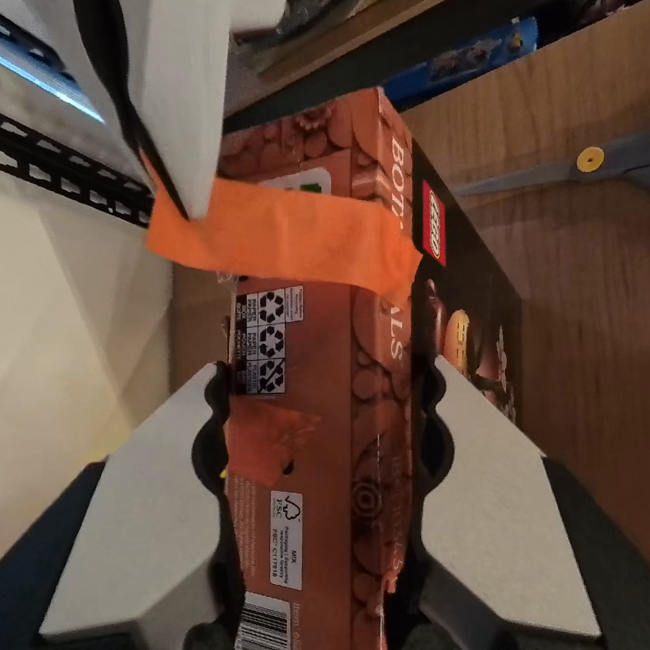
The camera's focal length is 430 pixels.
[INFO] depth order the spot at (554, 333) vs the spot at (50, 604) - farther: the spot at (554, 333)
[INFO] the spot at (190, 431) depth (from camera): 0.097 m
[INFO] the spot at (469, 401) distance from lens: 0.107 m
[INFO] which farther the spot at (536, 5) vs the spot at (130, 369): the spot at (130, 369)
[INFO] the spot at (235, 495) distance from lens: 0.132 m
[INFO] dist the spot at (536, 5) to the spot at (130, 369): 0.557 m
